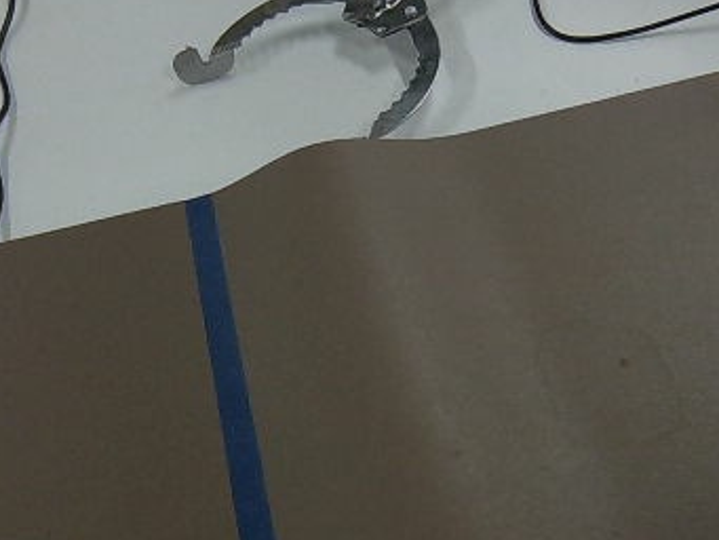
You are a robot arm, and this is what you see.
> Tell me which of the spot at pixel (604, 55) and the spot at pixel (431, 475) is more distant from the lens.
spot at pixel (604, 55)
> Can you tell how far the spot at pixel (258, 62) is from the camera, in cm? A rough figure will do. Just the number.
59
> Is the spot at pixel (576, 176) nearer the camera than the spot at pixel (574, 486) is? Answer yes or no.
No.
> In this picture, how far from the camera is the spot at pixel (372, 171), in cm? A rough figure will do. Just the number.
36
